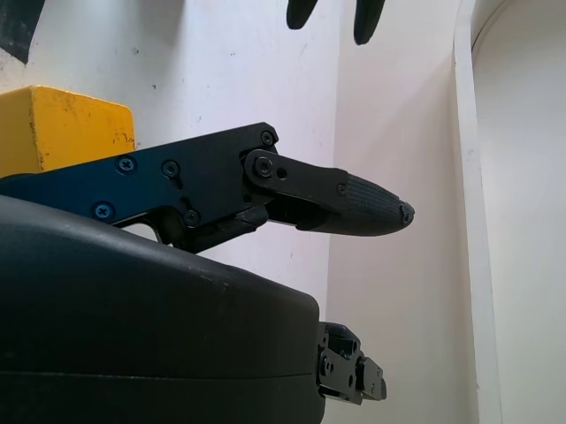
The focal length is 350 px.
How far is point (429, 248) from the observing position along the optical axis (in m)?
0.59

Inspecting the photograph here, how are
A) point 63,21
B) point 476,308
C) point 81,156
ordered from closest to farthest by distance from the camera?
point 81,156
point 63,21
point 476,308

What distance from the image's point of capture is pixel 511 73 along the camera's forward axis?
0.65 metres

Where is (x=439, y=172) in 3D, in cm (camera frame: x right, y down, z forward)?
(26.6, -7.2, 62.1)

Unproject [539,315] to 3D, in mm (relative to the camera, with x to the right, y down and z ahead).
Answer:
(387, 161, 536)

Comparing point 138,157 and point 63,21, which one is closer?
point 138,157

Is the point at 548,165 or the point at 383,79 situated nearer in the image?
the point at 548,165

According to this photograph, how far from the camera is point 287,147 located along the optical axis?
462mm

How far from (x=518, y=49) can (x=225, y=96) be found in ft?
2.07

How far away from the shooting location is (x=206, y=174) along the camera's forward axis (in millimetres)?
85

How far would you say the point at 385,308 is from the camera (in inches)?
22.91

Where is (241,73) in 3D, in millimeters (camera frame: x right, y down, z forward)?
(-50, -143, 356)

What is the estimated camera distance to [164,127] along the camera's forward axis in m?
0.25

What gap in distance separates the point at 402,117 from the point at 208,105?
0.48m

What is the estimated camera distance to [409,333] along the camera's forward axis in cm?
55.9

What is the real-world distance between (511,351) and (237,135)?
62.3 centimetres

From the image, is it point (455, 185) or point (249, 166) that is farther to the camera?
point (455, 185)

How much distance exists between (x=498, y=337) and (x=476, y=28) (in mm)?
566

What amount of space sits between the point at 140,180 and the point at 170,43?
0.23 metres

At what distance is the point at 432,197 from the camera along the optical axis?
61.0 centimetres

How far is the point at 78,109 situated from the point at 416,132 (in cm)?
62.3

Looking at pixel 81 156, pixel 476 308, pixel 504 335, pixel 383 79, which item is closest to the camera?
pixel 81 156

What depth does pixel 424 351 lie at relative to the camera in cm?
54.3
